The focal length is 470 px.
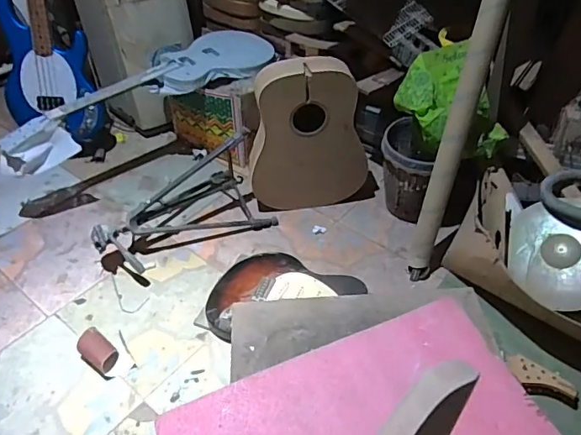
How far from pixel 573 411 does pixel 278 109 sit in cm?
106.5

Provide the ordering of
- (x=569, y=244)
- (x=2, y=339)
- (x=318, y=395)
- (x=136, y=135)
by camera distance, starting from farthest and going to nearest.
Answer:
(x=136, y=135), (x=2, y=339), (x=569, y=244), (x=318, y=395)

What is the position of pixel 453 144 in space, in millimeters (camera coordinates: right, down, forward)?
(430, -194, 1225)

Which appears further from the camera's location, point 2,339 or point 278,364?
point 2,339

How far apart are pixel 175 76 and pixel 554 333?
1365 mm

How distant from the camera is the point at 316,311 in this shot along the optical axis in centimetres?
83.4

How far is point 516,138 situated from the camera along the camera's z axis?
1.372 meters

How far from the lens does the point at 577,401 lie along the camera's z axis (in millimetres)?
1095

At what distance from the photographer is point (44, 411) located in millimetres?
1138

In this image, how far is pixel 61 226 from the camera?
1.561 meters

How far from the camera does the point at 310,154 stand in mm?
1462

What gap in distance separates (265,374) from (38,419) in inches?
27.57

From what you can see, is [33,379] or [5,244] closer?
[33,379]

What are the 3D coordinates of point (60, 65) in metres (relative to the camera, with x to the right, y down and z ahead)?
(-0.765, -0.507, 1.605)

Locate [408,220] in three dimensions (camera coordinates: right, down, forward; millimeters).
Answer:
(383, 9, 1516)

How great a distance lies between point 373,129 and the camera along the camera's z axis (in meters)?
1.763

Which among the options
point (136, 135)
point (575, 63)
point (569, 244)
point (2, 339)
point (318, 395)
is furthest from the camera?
point (136, 135)

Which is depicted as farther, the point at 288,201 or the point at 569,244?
the point at 288,201

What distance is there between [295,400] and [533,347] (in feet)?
2.648

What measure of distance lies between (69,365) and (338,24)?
52.33 inches

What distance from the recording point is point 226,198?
1.637 m

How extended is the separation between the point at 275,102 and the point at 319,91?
0.127 m

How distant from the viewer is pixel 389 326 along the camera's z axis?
0.801m
